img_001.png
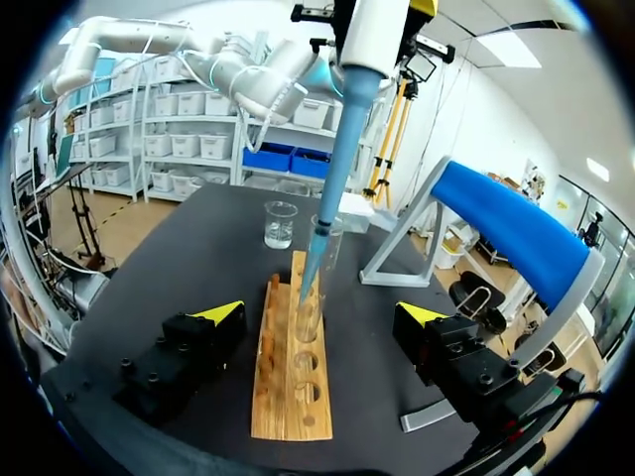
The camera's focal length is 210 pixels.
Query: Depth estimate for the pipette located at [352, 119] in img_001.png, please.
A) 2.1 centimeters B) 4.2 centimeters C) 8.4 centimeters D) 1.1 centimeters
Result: C) 8.4 centimeters
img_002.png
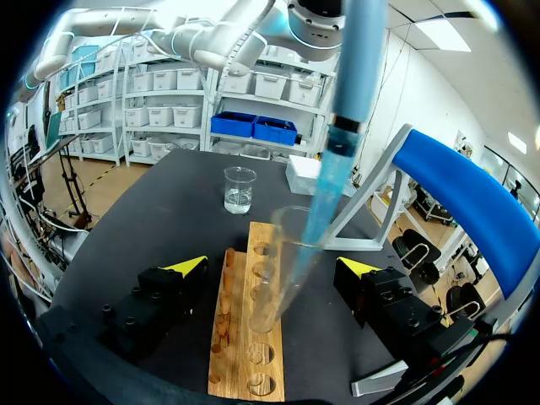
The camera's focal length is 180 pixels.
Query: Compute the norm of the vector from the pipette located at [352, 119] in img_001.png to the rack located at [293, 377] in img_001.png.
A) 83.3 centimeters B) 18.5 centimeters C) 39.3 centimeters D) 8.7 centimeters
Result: B) 18.5 centimeters
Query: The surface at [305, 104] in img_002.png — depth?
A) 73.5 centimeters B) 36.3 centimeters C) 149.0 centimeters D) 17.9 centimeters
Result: C) 149.0 centimeters
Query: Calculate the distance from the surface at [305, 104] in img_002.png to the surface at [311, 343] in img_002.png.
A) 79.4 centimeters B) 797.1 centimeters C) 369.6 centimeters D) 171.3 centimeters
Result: D) 171.3 centimeters
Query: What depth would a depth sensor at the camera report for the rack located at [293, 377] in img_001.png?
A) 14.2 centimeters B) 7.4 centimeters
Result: A) 14.2 centimeters
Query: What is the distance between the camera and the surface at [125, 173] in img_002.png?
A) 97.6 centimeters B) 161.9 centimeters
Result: B) 161.9 centimeters
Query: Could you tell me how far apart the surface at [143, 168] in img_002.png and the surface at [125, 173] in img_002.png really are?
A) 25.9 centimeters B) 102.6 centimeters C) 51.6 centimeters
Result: A) 25.9 centimeters
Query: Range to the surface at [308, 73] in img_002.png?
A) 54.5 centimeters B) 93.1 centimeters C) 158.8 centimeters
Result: C) 158.8 centimeters
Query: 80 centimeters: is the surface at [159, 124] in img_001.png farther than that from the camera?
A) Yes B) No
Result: A) Yes
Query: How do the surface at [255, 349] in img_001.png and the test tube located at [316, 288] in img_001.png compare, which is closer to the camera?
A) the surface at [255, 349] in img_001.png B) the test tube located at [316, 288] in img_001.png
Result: B) the test tube located at [316, 288] in img_001.png
